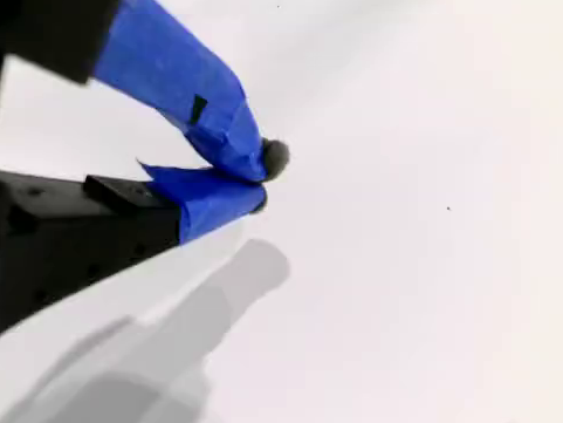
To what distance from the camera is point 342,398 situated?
0.383 feet

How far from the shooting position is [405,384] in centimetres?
11.4

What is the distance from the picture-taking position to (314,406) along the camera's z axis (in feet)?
0.387

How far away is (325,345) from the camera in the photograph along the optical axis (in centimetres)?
12.6

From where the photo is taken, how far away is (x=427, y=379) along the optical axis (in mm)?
113

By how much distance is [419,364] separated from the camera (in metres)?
0.115

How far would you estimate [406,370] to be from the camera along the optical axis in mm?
116
